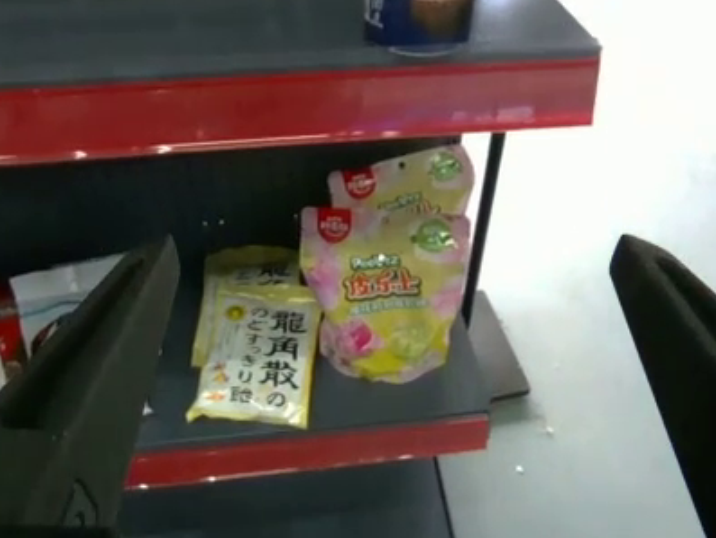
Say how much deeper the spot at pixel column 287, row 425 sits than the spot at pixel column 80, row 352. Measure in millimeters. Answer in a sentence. Compared with the spot at pixel column 80, row 352, the spot at pixel column 287, row 425 is farther from the lens by 559 mm.
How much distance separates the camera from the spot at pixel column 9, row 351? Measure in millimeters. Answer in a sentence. Looking through the camera, the spot at pixel column 9, row 351 is about 671 mm away.
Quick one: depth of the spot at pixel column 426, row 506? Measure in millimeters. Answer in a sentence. In camera coordinates, the spot at pixel column 426, row 506 has a depth of 998 mm.
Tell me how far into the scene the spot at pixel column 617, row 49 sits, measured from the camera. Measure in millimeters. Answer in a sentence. The spot at pixel column 617, row 49 appears at a camera distance of 2396 mm.
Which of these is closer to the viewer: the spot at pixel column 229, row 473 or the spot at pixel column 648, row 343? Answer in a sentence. The nearer to the camera, of the spot at pixel column 229, row 473 and the spot at pixel column 648, row 343, is the spot at pixel column 648, row 343.
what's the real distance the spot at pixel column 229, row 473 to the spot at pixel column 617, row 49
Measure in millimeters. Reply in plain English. Straight-line distance, the spot at pixel column 229, row 473 to the spot at pixel column 617, row 49: 2371 mm.
